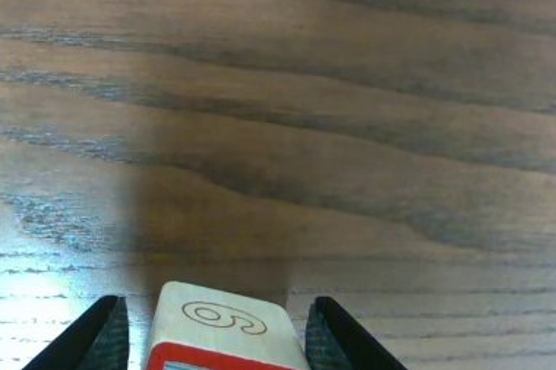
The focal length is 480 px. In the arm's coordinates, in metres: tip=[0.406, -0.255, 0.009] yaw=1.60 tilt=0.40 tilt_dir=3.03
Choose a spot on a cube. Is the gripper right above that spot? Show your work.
Cube: pixel (227, 369)
Going straight down, the gripper lands at: (208, 320)
Error right in the picture ≈ 0.003 m
Error up in the picture ≈ -0.002 m
Picture right, in the arm's axes = (cos(yaw), sin(yaw)) = (cos(1.60), sin(1.60)) = (-0.029, 1.000)
Picture up, in the arm's axes = (-sin(yaw), cos(yaw)) = (-1.000, -0.029)
Move = error right × picture right + error up × picture up = 0.003 × (-0.029, 1.000) + (-0.002) × (-1.000, -0.029) = (0.002, 0.003) m
Target = tip + move = (0.406, -0.255) + (0.002, 0.003) = (0.408, -0.252) m
Distance to move = √(0.002² + 0.003²) = 0.004 m
Lined up (within 0.02 m)? 0.004 < 0.02, so yes
